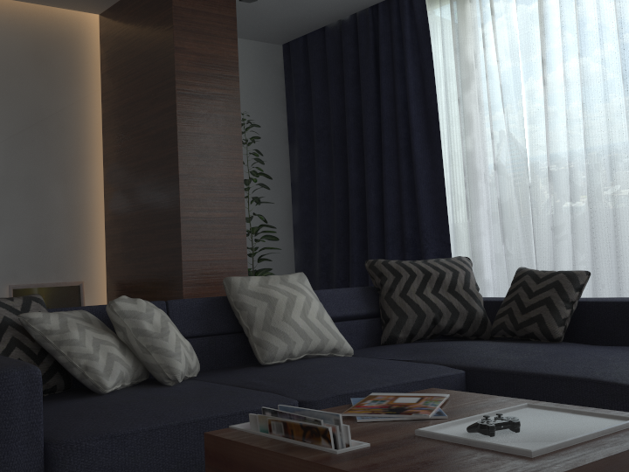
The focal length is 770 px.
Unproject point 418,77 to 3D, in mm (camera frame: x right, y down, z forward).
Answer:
(707, -1076, 5214)

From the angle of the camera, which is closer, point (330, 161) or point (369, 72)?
point (369, 72)

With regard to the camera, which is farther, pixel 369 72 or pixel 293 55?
pixel 293 55

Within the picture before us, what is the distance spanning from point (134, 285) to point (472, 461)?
369 centimetres

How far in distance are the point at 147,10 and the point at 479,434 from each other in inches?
150

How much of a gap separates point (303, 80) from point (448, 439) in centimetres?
477

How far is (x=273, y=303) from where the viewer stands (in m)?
3.36

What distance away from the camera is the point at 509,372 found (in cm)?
294

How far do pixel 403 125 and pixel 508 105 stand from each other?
2.69 ft

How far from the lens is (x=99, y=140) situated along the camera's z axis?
5365 mm

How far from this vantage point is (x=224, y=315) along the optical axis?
3436 millimetres

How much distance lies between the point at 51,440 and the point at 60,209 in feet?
10.9

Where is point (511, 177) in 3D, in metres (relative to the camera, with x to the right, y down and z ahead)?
(1.20, -0.36, 4.74)

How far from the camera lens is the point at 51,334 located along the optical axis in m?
2.63

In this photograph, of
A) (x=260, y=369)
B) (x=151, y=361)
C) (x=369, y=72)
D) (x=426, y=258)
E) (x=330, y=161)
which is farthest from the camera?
(x=330, y=161)

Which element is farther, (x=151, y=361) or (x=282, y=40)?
(x=282, y=40)

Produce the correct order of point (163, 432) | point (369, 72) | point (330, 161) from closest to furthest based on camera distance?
point (163, 432) < point (369, 72) < point (330, 161)

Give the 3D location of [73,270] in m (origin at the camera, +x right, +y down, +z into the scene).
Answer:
(-1.64, 0.23, 5.20)

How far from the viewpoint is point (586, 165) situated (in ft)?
14.0

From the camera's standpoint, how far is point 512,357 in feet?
10.3

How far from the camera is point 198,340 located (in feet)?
10.9

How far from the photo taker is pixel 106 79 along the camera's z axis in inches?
205

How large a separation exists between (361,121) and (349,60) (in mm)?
464
